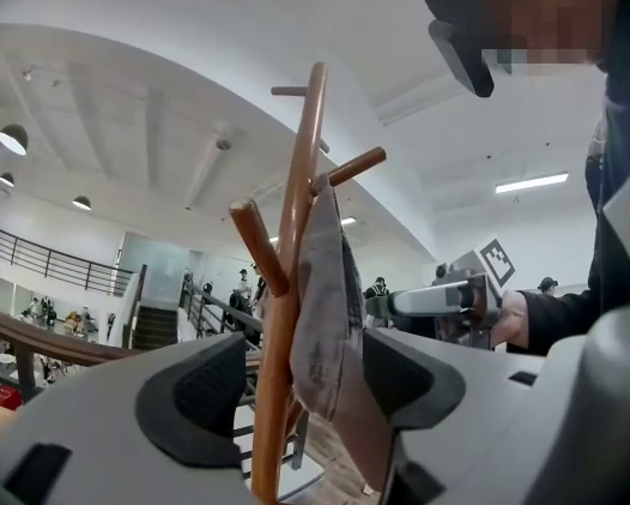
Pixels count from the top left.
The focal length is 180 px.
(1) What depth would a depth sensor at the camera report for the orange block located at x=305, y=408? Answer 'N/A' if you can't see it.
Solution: N/A
(2) The point at x=303, y=384: less than 0.2m from camera? Reply YES or NO.
Solution: YES
(3) How far back from the lens is the point at x=176, y=336?
Solution: about 3.95m
(4) At which pixel can you see a brown wooden coat stand, and how far away, in metres? Answer 'N/A' if you can't see it.
Solution: x=291, y=260, 0.13m
